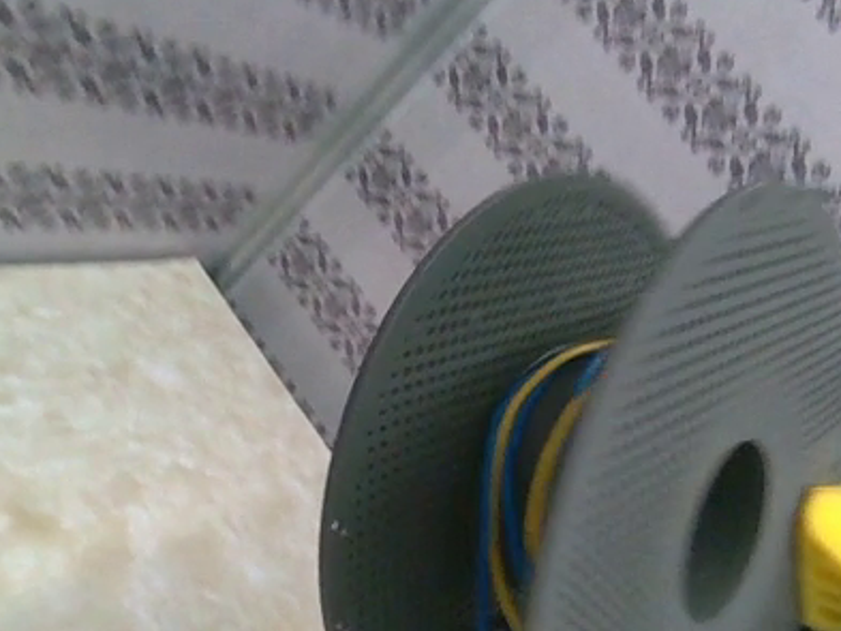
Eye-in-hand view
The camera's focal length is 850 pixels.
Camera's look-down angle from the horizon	23 deg
